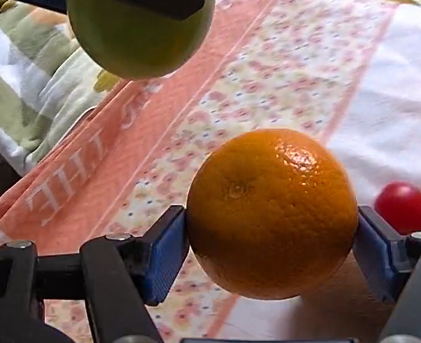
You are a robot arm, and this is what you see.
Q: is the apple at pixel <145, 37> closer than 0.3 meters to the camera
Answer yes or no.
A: yes
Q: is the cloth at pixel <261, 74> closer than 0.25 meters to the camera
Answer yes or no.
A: no
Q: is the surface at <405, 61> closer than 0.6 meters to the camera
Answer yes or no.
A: yes
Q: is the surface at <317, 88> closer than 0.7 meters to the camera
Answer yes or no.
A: yes
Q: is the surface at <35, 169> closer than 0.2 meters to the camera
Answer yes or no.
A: no
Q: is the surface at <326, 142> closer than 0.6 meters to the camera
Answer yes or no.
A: yes
